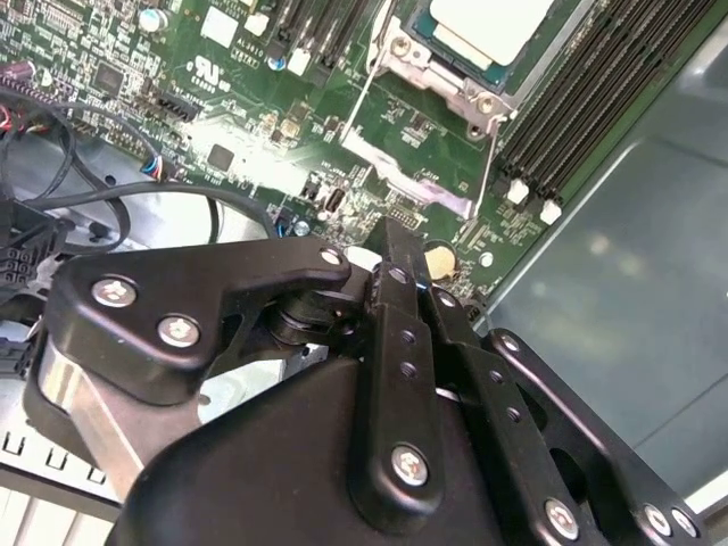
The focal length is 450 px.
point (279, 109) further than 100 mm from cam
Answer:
yes
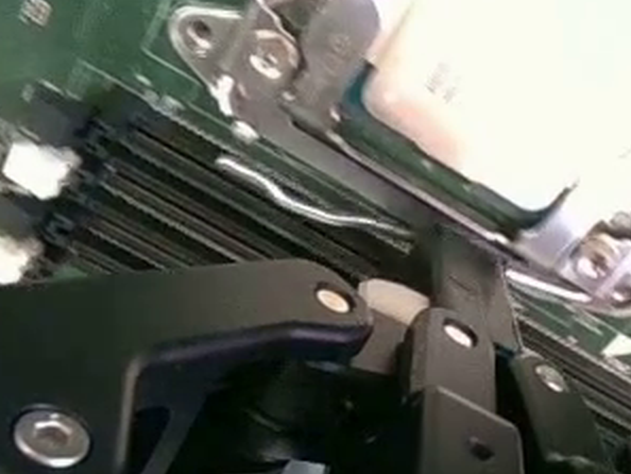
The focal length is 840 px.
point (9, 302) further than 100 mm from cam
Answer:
no
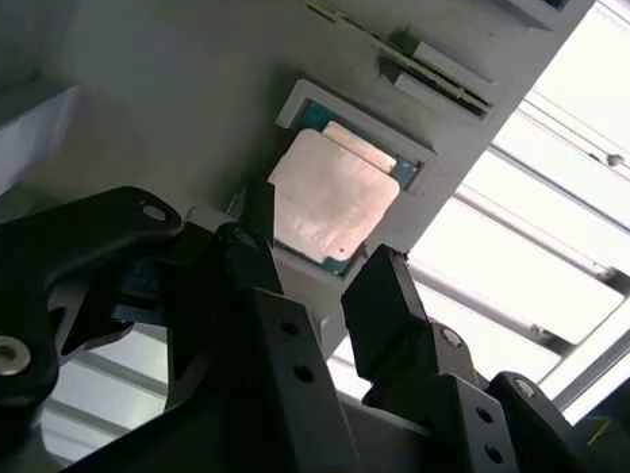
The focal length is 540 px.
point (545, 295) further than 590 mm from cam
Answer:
no
